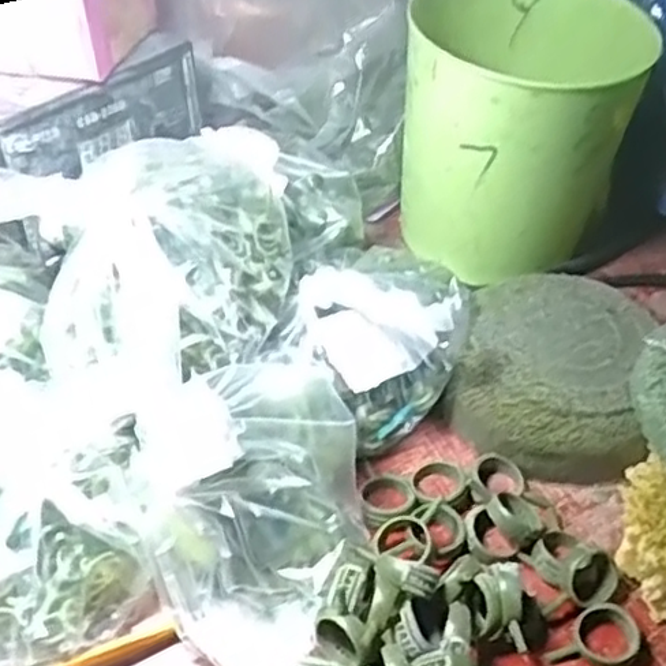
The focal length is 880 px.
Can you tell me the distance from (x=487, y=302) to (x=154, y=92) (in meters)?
0.189

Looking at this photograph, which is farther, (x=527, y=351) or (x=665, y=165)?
(x=665, y=165)

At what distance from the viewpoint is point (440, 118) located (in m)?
0.407

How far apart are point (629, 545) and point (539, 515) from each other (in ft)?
0.136

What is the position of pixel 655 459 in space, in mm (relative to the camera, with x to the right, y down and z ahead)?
(124, 48, 334)

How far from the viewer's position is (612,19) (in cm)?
43.8

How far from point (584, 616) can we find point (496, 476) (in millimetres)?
73

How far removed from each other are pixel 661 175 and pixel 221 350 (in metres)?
0.261

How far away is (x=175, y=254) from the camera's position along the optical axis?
1.107 feet

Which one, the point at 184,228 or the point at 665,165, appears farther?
the point at 665,165

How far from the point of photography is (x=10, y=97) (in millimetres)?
390

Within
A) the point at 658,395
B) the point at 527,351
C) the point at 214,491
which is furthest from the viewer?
the point at 527,351

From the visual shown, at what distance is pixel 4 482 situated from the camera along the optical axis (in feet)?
0.980

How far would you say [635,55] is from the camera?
0.430 meters

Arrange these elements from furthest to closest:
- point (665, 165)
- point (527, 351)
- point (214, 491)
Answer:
point (665, 165) → point (527, 351) → point (214, 491)

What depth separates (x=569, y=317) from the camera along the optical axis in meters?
0.392

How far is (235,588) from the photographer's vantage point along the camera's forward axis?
0.981ft

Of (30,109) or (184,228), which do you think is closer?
(184,228)

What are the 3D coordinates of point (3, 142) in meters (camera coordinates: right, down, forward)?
(-0.140, -0.081, 0.385)

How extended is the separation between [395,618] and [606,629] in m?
0.086

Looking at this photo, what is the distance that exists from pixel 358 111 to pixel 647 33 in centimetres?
14.4

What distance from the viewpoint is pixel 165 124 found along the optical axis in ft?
1.464

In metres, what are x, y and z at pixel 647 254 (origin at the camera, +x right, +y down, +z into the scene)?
(0.173, -0.043, 0.485)
